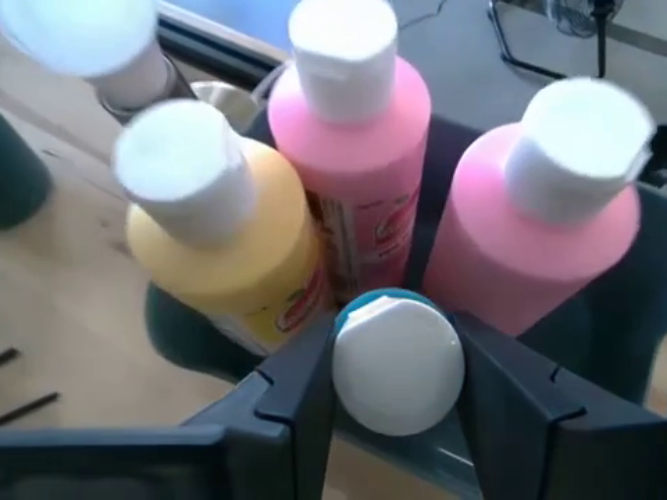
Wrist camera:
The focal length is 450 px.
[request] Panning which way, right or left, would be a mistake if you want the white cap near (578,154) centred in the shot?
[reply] Left
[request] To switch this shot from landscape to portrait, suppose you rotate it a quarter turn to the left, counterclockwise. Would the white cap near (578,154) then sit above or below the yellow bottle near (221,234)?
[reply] Above
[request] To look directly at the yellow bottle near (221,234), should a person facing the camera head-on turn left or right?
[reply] Right
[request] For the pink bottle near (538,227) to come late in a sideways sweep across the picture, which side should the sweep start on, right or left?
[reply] Left
